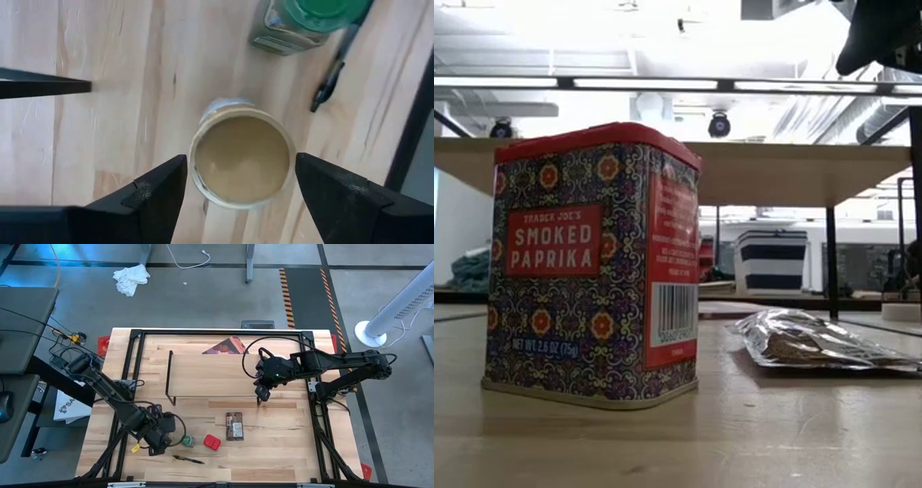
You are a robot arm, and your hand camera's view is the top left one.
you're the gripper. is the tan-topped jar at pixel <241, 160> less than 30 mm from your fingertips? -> yes
